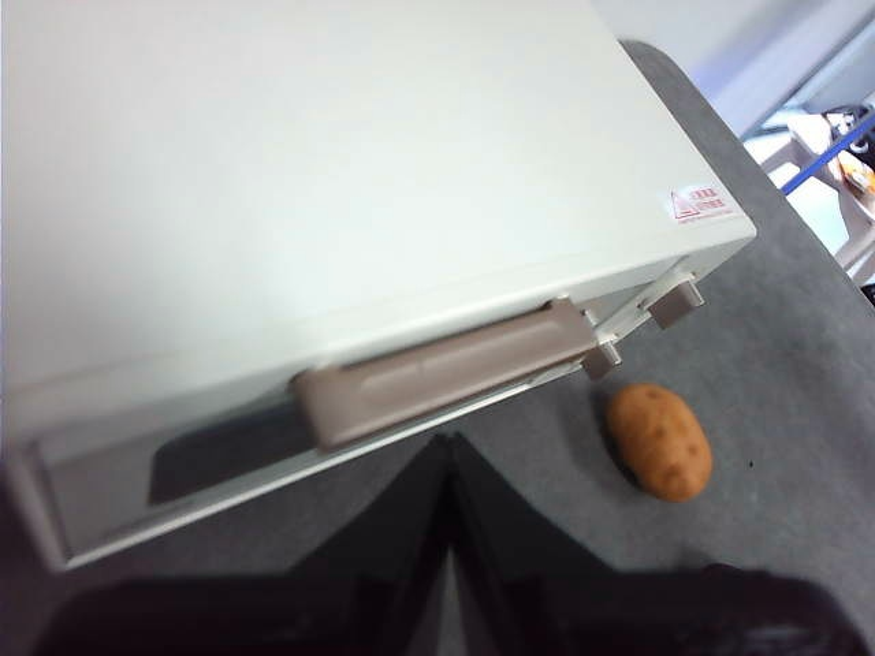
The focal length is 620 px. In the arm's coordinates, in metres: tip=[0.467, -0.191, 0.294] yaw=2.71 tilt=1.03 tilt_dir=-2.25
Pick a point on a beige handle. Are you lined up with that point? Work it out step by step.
Beige handle: at (438, 373)
Spot straight below the gripper: (361, 567)
Gap right in the image ~ 0.027 m
Gap up in the image ~ 0.075 m
Image right, in the arm's axes = (cos(yaw), sin(yaw)) = (cos(2.71), sin(2.71)) = (-0.908, 0.418)
Image up, in the arm's axes = (-sin(yaw), cos(yaw)) = (-0.418, -0.908)
Move = gap right * image right + gap up * image up = 0.027 * (-0.908, 0.418) + 0.075 * (-0.418, -0.908) = (-0.056, -0.057) m
Target = tip + move = (0.467, -0.191) + (-0.056, -0.057) = (0.411, -0.248) m
Distance to move = sqrt((-0.056)**2 + (-0.057)**2) = 0.080 m
Lined up (within 0.02 m)? 0.080 >= 0.02, so no
